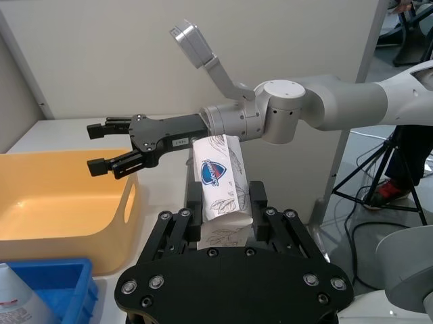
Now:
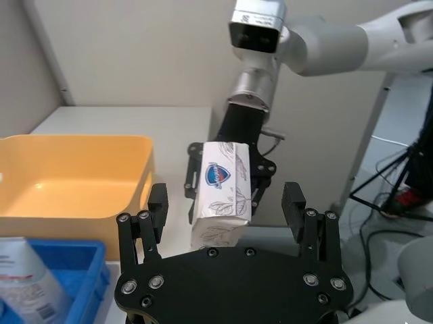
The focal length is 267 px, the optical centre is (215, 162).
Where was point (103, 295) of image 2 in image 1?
[92, 311]
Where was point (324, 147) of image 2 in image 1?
[305, 146]
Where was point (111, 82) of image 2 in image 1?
[90, 93]
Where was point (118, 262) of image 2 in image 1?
[106, 277]
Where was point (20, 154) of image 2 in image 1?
out of view
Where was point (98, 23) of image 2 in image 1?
[73, 36]
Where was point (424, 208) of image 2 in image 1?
[405, 199]
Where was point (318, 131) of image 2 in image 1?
[298, 132]
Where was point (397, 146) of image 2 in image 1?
[375, 140]
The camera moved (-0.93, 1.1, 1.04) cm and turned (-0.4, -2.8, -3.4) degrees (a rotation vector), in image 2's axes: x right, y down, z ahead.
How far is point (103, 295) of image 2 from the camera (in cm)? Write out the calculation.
Match in image 1: (92, 311)
Lens distortion: small
Without the rotation = (92, 311) rotated by (0.4, 2.8, 3.4) degrees = (100, 298)
Shift in x = 100 - 103 = -3 px, too small to triangulate
Depth by eye ≈ 39.0 cm
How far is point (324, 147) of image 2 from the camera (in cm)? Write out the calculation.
Match in image 1: (305, 146)
Lens distortion: small
Without the rotation = (305, 146) rotated by (0.4, 2.8, 3.4) degrees = (321, 150)
Shift in x = 321 - 324 = -3 px, too small to triangulate
Depth by eye ≈ 98.1 cm
